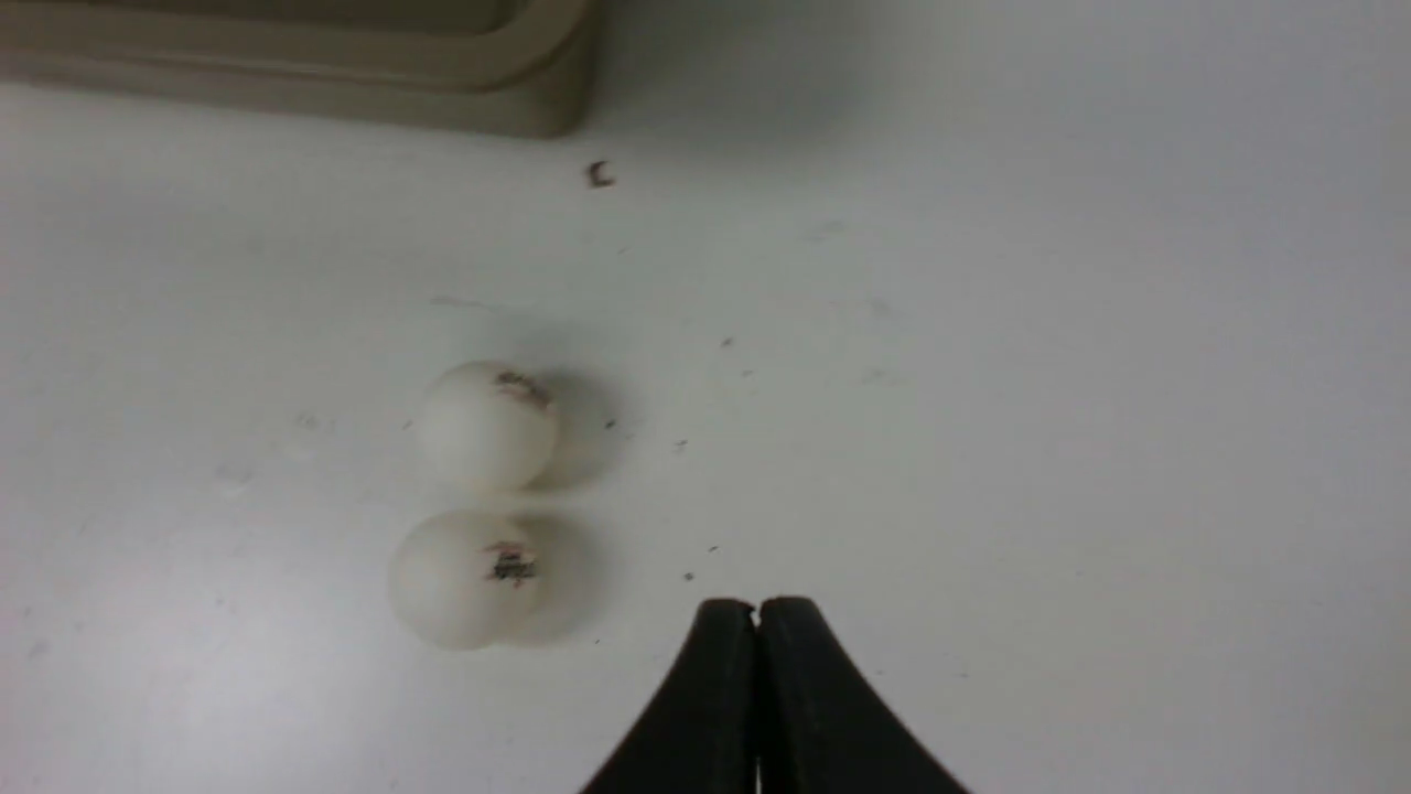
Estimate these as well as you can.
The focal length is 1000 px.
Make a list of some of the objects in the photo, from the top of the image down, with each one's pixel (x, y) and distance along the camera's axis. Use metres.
1. white ping pong ball: [482, 426]; 0.279 m
2. white ping pong ball: [464, 579]; 0.267 m

